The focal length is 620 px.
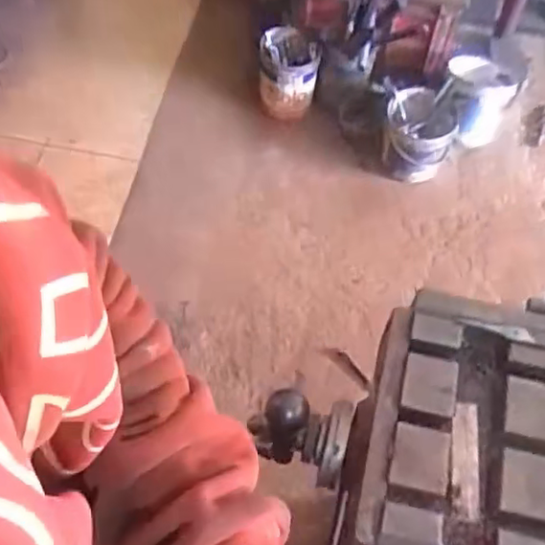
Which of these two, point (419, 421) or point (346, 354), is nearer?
point (419, 421)

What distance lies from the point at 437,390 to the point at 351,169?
4.249 feet

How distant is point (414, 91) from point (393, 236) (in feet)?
1.230

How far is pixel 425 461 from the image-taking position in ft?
1.551

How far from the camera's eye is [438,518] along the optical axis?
0.446m

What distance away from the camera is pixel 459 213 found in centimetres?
166.8

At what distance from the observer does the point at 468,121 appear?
1643mm

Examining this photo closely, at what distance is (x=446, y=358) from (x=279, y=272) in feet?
3.622

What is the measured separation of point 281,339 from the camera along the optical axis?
151.9cm

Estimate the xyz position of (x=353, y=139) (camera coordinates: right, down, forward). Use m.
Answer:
(0.229, -0.352, 1.769)

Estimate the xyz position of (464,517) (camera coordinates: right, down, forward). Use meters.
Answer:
(0.153, 0.197, 0.473)

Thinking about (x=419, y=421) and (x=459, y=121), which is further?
(x=459, y=121)

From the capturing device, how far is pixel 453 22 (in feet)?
5.631

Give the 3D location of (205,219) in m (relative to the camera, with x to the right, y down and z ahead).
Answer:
(-0.176, -0.128, 1.703)

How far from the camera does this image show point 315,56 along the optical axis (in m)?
1.728

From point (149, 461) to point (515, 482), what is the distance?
12.33 inches

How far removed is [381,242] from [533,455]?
47.68 inches

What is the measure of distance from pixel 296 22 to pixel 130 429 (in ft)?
5.481

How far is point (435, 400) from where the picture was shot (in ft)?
1.647

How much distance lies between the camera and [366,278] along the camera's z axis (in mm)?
1648
